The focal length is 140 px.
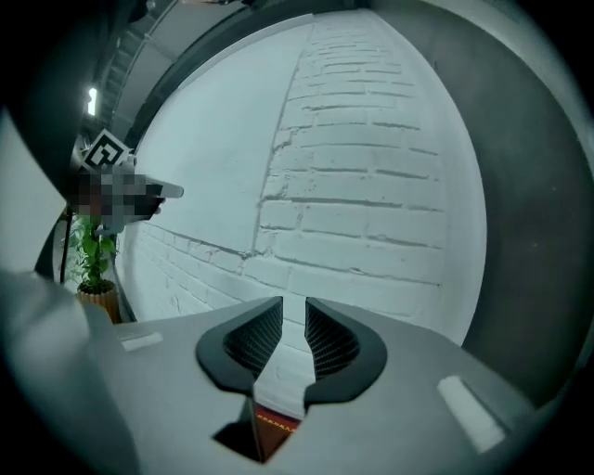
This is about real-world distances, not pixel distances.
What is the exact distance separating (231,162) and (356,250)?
1.242 feet

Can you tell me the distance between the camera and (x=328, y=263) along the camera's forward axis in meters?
0.25

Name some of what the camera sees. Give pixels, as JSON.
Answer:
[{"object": "red box", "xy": [276, 424]}]

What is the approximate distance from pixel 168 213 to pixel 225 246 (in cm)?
39.3

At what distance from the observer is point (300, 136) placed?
28.4 centimetres

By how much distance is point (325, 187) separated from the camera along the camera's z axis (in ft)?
0.85

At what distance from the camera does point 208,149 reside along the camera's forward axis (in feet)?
1.27

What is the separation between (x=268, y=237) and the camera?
290mm

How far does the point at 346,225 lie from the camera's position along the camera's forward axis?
0.24 metres

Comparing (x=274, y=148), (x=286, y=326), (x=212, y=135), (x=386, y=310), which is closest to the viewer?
(x=386, y=310)

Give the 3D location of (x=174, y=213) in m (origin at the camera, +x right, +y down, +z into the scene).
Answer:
(-0.465, -0.079, 0.427)

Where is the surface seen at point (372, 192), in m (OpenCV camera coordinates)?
(0.135, -0.076, 0.229)

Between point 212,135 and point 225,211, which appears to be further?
point 212,135

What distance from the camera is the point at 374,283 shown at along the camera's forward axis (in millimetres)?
218

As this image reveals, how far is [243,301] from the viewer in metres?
0.30

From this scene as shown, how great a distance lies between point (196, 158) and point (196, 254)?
1.149 ft

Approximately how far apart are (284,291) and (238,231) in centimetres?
17.2

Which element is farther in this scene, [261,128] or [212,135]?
[212,135]
